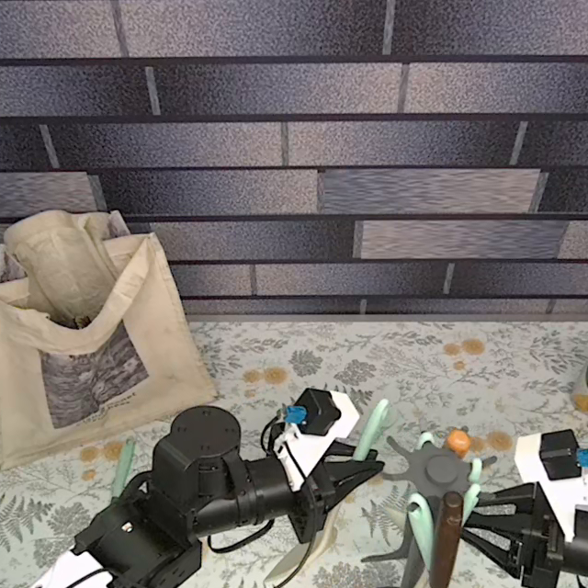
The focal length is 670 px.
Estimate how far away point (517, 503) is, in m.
0.605
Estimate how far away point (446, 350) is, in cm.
119.2
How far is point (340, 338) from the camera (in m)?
1.212
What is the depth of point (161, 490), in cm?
54.3
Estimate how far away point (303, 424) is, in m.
0.557
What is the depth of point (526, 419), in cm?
109.8
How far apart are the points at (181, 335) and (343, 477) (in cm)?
49.7
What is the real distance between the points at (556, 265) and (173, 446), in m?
0.911
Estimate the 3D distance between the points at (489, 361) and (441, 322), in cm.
11.9
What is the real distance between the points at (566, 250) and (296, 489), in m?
0.802
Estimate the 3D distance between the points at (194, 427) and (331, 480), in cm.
13.9
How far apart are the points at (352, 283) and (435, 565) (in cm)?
72.3
